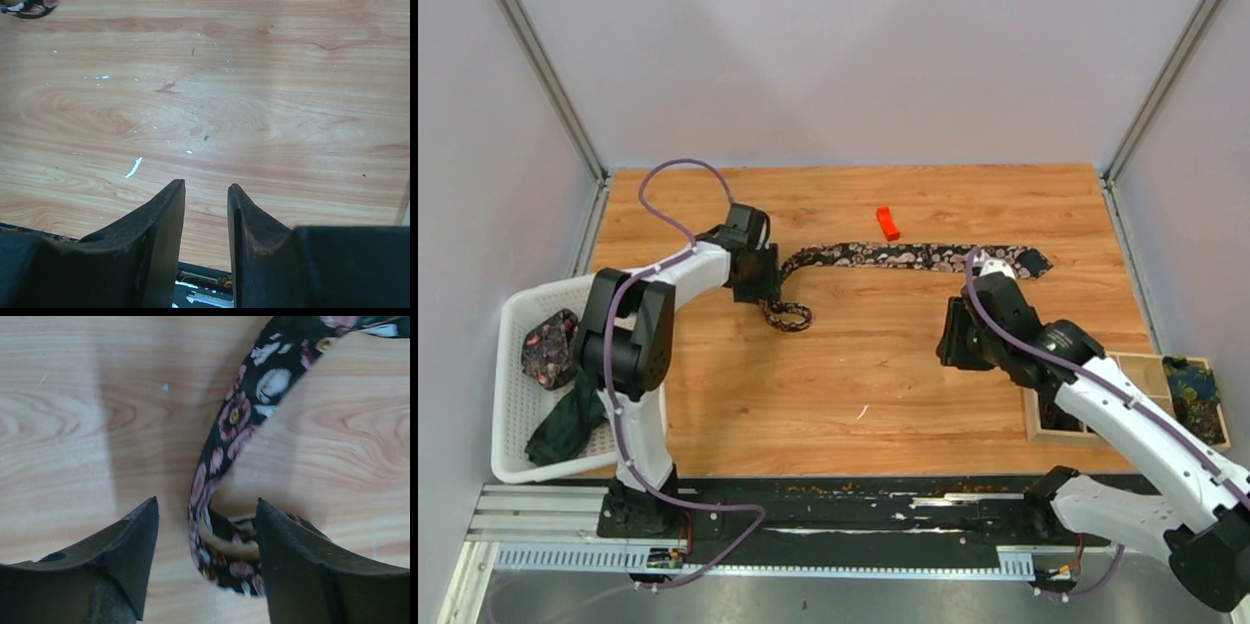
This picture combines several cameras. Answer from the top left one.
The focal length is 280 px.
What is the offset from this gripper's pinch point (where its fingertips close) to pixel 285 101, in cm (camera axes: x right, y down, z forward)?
(7.8, -6.8, 11.2)

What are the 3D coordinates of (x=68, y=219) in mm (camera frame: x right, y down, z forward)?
(-179, 87, 369)

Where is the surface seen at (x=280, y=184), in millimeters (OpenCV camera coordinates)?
(78, 32, 280)

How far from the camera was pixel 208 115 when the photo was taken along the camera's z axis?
0.938 feet

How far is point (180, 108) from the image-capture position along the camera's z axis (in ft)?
0.960

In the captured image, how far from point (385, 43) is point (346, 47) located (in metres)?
0.031

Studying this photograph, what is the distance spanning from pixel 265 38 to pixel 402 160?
0.170 metres

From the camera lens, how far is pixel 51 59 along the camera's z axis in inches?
12.76

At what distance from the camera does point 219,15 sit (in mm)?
262

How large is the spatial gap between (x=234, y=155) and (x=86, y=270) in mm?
245

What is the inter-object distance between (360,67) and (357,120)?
1.87 inches

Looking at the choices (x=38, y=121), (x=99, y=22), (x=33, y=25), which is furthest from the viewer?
(x=38, y=121)

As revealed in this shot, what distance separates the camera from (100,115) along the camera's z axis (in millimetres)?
321

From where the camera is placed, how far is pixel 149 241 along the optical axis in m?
0.079

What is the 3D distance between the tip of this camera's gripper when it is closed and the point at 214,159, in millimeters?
146

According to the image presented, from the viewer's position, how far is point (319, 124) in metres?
0.257

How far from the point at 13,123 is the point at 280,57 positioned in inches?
13.34

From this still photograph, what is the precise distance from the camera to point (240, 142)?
11.11 inches

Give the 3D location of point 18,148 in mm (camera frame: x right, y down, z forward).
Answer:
(-243, -7, 367)

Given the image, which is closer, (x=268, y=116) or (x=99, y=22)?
(x=268, y=116)

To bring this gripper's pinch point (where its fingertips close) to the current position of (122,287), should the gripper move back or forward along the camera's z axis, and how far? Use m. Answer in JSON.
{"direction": "back", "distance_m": 0.091}

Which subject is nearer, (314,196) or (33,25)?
(314,196)

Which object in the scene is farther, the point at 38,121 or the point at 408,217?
the point at 38,121

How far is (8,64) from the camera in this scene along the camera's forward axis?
0.342 m

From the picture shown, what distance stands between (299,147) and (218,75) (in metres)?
0.107

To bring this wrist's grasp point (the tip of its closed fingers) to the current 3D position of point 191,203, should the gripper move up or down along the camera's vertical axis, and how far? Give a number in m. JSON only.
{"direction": "down", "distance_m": 0.039}

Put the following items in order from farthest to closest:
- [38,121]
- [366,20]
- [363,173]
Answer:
[38,121], [363,173], [366,20]
